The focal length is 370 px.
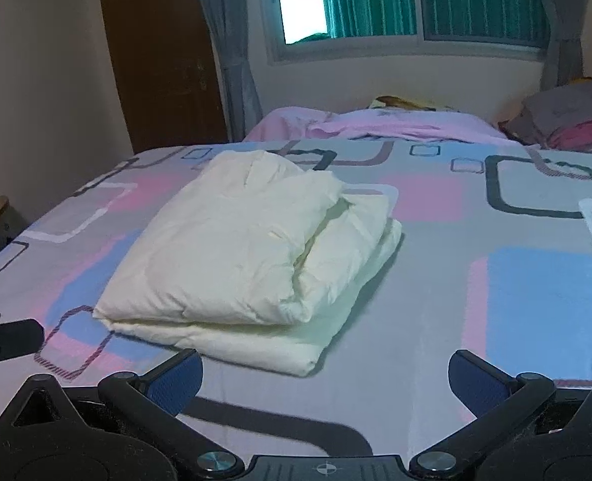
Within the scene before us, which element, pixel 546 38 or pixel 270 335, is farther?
pixel 546 38

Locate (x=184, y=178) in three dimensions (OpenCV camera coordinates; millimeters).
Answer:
(-250, -138, 807)

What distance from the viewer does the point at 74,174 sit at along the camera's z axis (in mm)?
2232

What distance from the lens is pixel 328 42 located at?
1949 mm

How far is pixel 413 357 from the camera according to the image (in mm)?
321

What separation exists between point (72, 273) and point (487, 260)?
615 millimetres

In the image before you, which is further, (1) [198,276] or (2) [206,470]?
(1) [198,276]

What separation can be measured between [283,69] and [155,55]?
2.990 ft

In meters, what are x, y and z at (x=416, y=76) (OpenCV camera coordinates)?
(0.655, -0.930, 1.889)

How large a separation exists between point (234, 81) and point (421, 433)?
2166 mm

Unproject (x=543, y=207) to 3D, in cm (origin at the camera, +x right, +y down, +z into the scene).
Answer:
(39.6, -5.9, 50.7)

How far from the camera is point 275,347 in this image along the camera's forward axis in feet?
1.050

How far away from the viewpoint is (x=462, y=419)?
0.837 feet

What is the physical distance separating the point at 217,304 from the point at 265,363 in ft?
0.231

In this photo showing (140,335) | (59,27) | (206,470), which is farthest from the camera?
(59,27)

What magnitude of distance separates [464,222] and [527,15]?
190.3 cm

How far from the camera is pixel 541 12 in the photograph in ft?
4.811

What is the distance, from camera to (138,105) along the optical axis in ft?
7.979

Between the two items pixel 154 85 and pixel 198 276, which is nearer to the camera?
pixel 198 276

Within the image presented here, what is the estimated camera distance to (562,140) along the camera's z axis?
122.1 cm

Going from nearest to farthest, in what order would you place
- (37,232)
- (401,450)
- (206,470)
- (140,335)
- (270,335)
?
(206,470)
(401,450)
(270,335)
(140,335)
(37,232)

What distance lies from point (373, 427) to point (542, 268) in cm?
29.4

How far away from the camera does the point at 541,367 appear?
276 millimetres
